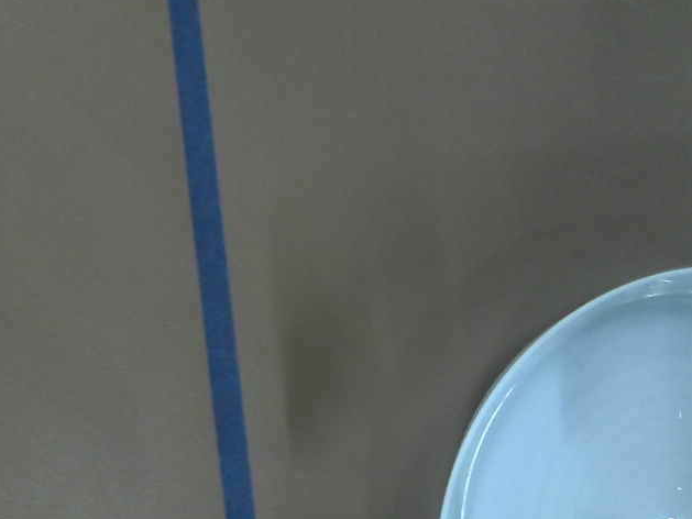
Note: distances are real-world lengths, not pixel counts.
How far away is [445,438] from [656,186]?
121 mm

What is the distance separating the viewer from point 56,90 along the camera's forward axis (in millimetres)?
174

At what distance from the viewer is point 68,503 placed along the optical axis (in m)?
0.17

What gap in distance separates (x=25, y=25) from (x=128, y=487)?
0.16 metres

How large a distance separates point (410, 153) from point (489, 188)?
31mm

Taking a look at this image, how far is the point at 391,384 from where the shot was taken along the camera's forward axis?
0.604ft

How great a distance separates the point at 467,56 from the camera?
7.30 inches

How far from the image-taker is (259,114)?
0.590 ft

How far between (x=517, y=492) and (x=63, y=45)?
0.726 ft

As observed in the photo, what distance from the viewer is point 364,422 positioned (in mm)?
184

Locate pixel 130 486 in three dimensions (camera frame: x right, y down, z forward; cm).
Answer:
(-7.4, 7.8, 17.7)

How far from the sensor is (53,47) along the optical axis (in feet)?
0.57

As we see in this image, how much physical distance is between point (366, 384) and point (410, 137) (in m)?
0.09

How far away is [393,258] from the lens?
0.603 feet

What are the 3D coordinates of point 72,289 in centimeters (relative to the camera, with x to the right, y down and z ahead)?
(-9.3, 1.0, 17.5)

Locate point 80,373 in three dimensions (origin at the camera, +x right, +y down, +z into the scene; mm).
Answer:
(-90, 39, 176)

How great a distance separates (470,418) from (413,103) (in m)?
0.12

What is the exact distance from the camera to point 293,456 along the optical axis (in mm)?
182
